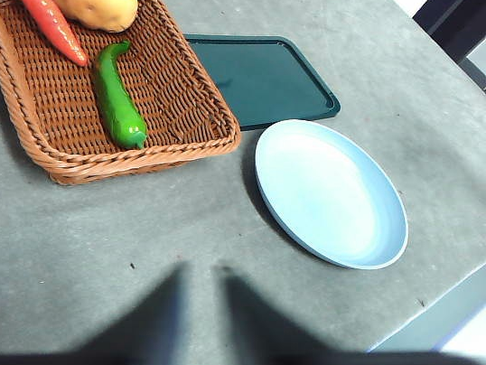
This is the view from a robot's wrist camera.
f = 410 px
<question>If the dark-green pepper seen at [118, 97] stays put and the orange-red carrot is nudged so they separate, which way is the orange-red carrot nudged, right or left, as the camera sees it?</question>
<answer>left</answer>
<question>In the camera image, the dark-green pepper seen at [118, 97] is absent from which side of the orange-red carrot: left or right?</question>
<answer>left</answer>
<question>Going by the picture, should the yellow-orange fruit seen at [96, 0] be shifted right or left to make it less off-centre?</question>
<answer>right</answer>
<question>Scanning this image right to left, as in Arabic, would you reach the plate seen at [331, 195] after or before the centre?</question>
<answer>before</answer>
<question>To move the yellow-orange fruit seen at [96, 0] closer to the middle of the picture, which way would it have to go, left or right?</question>
<answer>right</answer>
